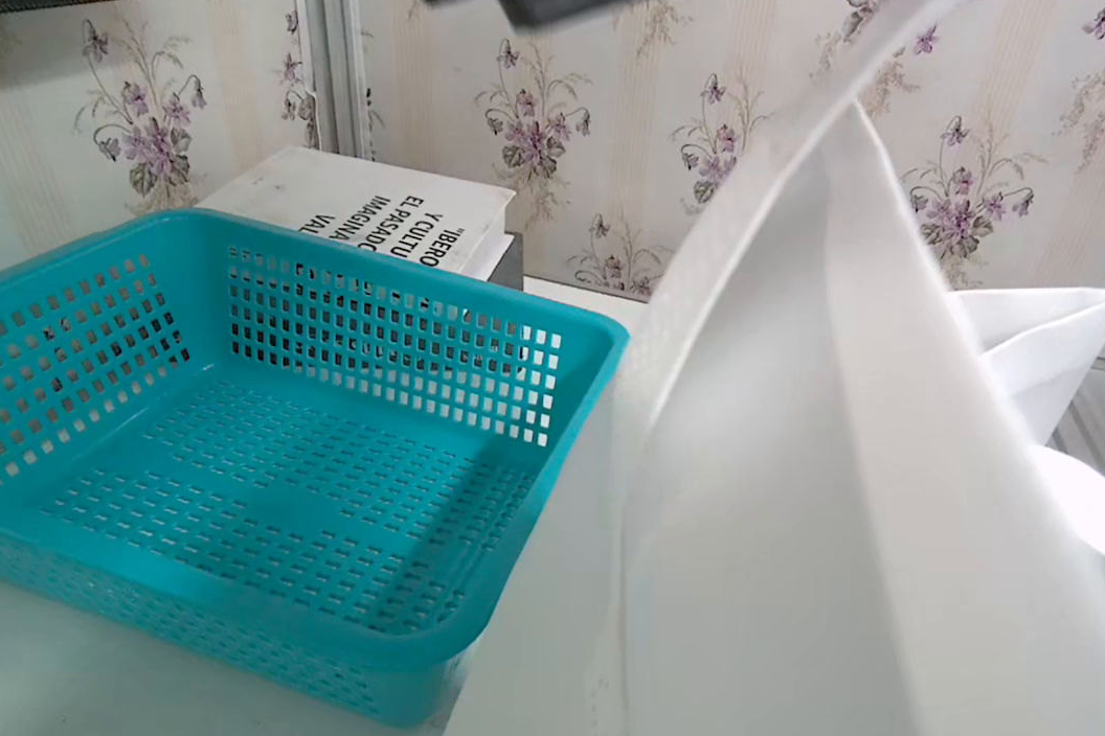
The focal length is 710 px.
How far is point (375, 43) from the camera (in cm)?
73.1
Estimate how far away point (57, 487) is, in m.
0.418
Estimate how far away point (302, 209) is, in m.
0.571
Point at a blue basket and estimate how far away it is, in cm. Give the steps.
Pixel: (229, 429)
Opposite edges: (88, 609), (233, 219)
Size in the image = √((233 - 88)² + (609 - 219)²) = 416 px
Physical size ≈ 25.9 cm
Depth = focal length · physical size / size in the image = 710 · 25.9 / 416 = 44.2 cm
